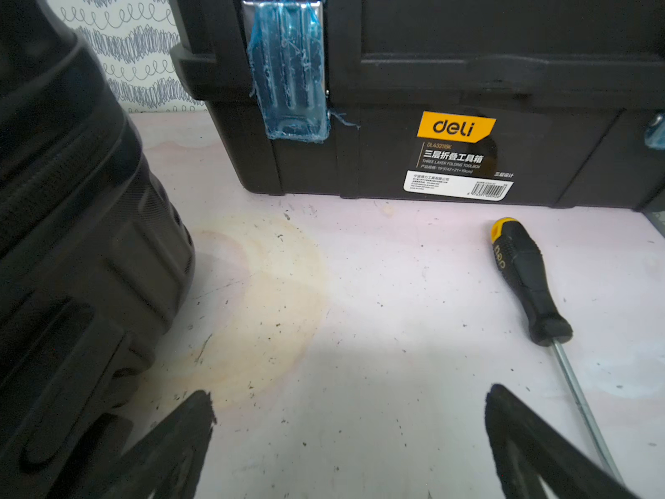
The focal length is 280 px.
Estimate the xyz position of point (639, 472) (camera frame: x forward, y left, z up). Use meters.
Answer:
(0.132, -0.151, -0.102)

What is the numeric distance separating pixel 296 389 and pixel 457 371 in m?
0.096

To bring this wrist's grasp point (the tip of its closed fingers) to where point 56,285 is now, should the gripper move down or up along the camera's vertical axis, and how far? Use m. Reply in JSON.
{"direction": "up", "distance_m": 0.038}

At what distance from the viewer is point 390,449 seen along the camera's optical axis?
0.473ft

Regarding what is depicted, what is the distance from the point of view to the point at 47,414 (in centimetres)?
9.8

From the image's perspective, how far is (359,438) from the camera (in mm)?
148

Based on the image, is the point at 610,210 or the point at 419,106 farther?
the point at 610,210

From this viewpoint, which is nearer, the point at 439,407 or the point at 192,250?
the point at 439,407

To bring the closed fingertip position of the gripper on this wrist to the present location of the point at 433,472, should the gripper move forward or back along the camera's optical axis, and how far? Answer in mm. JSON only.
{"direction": "forward", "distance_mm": 42}

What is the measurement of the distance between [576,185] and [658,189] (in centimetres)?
6.1

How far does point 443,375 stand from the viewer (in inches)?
6.45

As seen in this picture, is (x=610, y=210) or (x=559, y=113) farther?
(x=610, y=210)

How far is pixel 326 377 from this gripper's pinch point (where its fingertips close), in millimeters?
75

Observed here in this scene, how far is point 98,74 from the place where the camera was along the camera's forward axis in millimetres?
109

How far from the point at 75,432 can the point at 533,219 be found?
305mm

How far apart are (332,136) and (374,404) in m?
0.166

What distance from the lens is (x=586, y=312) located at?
0.592 ft

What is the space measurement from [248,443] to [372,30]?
0.700 feet

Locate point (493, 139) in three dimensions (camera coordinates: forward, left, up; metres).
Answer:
(0.187, -0.112, 0.070)

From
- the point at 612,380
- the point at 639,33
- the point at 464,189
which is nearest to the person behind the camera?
the point at 639,33

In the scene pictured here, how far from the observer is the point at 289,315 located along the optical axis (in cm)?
19.1

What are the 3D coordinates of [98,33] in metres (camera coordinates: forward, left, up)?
(0.361, 0.294, 0.254)

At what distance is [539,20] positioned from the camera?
0.443 ft

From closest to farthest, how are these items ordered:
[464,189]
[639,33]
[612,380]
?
[639,33]
[612,380]
[464,189]

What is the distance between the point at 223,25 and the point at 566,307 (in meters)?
0.269

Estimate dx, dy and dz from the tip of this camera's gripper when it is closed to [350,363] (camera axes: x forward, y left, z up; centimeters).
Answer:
(7.5, -0.7, -1.5)

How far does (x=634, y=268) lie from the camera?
0.657 feet
